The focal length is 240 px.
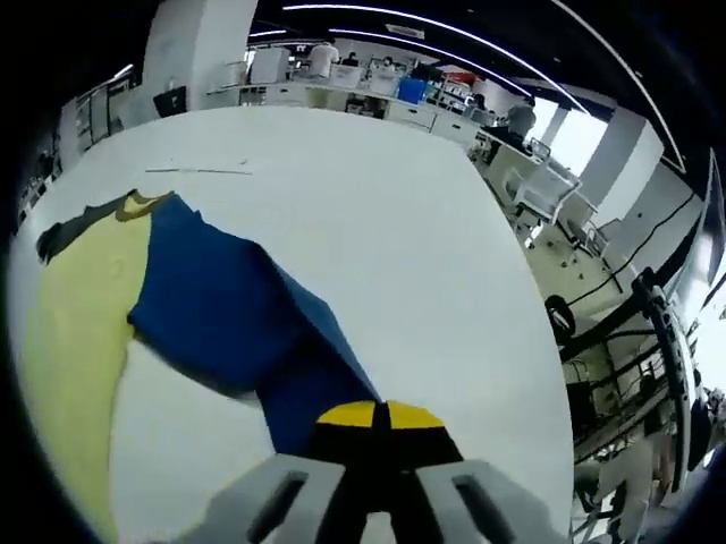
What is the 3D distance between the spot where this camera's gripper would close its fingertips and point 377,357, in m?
0.049

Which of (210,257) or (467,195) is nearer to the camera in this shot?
(210,257)

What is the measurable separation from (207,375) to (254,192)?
0.242 metres

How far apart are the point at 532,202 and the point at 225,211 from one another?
6.969 feet

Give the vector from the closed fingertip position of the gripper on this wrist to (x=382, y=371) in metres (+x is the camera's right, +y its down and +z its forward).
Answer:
(-0.006, 0.004, 0.042)

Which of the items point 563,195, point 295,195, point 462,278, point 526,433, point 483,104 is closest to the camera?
point 526,433

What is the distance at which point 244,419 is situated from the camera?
0.122 metres

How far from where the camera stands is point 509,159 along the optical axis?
2.173 metres

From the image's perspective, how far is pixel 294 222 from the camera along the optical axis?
0.247 metres

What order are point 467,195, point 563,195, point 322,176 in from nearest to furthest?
point 322,176
point 467,195
point 563,195

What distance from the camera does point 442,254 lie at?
27.3 centimetres

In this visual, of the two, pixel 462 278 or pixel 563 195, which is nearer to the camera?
pixel 462 278

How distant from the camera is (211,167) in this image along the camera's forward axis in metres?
0.297

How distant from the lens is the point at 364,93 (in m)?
1.509

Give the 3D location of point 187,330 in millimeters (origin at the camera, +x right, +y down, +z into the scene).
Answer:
(-145, 31, 140)

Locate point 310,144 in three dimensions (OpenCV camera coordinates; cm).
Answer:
(-13.5, -30.0, 41.0)

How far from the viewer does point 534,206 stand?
1.614m

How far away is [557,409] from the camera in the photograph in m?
0.174

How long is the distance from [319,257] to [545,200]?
2.113 meters

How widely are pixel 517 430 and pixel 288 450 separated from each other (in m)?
0.183

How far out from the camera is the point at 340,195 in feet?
0.992

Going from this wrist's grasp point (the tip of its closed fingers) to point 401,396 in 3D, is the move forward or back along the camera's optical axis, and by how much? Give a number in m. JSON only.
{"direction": "forward", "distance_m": 0.033}

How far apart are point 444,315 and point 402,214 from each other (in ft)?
0.511

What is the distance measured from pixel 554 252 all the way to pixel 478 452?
2.933 m

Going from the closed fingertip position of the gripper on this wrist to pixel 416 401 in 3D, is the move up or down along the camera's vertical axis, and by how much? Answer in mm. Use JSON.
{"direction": "down", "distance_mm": 26}

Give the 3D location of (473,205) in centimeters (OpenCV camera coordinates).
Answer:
(17.8, -15.5, 39.2)

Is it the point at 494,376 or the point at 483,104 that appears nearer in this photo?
the point at 494,376
